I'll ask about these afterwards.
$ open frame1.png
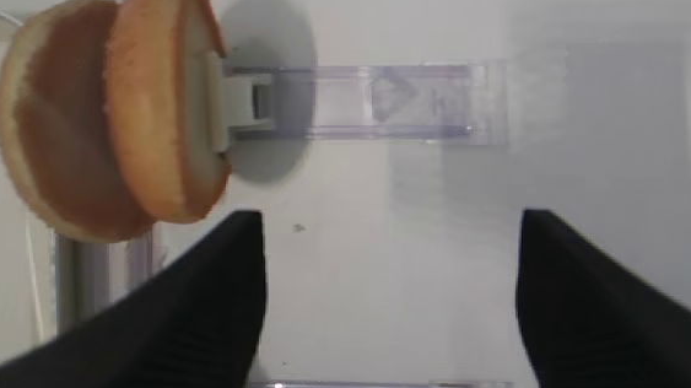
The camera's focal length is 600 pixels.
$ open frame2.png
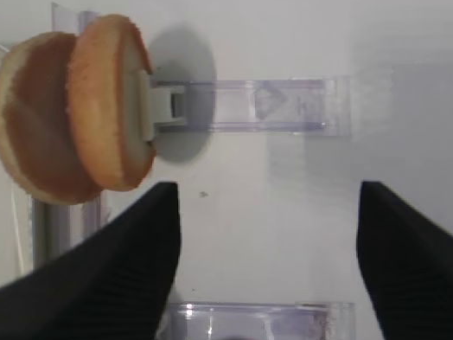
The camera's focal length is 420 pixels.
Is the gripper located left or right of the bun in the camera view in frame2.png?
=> right
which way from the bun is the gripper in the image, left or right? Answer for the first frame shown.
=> right
